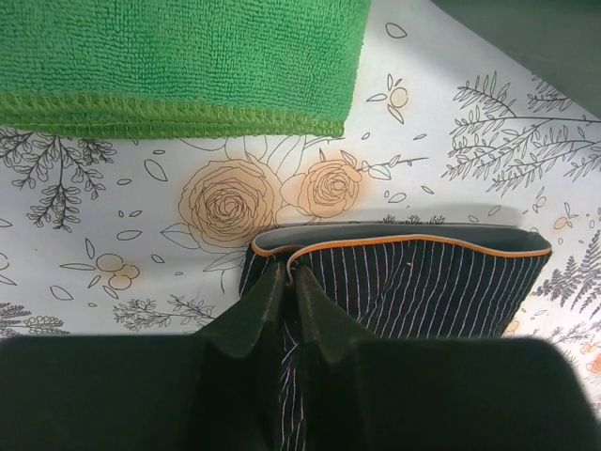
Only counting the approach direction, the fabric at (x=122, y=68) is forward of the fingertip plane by 0.5 inches.
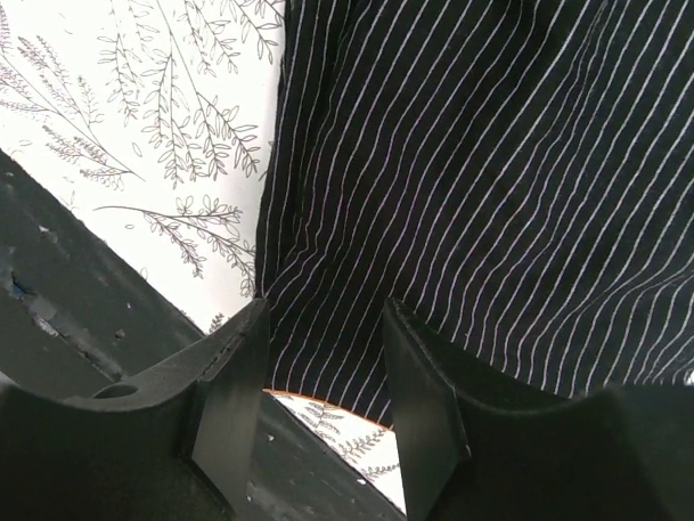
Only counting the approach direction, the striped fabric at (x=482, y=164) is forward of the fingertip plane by 1.0 inches.
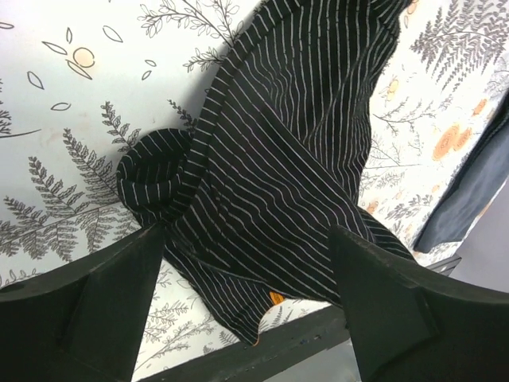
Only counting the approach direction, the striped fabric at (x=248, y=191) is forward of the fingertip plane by 0.8 inches.
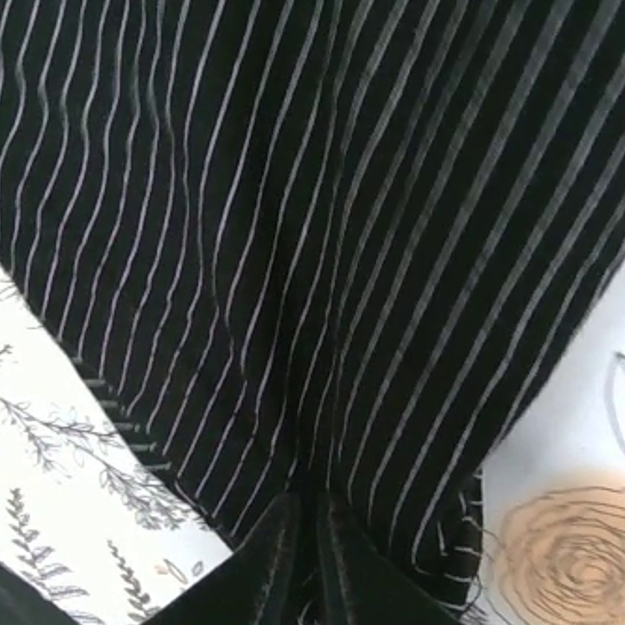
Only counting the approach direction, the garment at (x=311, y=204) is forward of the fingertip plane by 1.3 inches.
